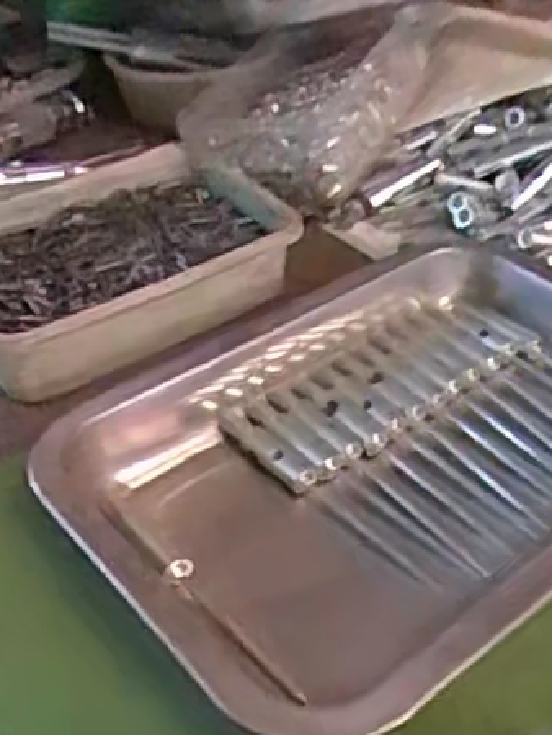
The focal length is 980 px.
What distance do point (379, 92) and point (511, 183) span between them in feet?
0.364

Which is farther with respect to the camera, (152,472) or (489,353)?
(489,353)

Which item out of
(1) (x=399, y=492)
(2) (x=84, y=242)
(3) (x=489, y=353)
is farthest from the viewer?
(2) (x=84, y=242)

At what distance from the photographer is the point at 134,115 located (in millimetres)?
684

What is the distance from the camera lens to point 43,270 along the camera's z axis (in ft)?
1.682

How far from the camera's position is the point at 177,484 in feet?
1.366

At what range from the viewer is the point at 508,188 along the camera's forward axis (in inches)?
21.05

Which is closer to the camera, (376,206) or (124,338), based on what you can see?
(124,338)

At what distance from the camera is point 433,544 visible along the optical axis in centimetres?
38.5

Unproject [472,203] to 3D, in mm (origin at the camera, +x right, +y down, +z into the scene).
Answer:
(109, -91, 537)

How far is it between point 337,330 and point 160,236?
0.383ft

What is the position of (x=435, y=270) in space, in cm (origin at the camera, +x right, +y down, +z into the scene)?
(8.0, -4.9, 48.6)

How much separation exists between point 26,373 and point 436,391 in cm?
18.2

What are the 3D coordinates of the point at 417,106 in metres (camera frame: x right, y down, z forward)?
(0.087, -0.161, 0.601)

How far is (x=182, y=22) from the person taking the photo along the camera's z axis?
0.629 metres

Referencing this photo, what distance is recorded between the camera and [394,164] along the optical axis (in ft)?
1.948

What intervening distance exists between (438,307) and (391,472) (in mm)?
109

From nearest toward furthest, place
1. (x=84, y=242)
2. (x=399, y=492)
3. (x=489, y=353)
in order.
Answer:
(x=399, y=492) < (x=489, y=353) < (x=84, y=242)

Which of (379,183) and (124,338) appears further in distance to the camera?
(379,183)

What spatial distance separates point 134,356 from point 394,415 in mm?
132

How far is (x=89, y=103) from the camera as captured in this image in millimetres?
720

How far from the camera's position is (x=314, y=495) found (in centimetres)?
40.4

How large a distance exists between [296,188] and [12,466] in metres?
0.237
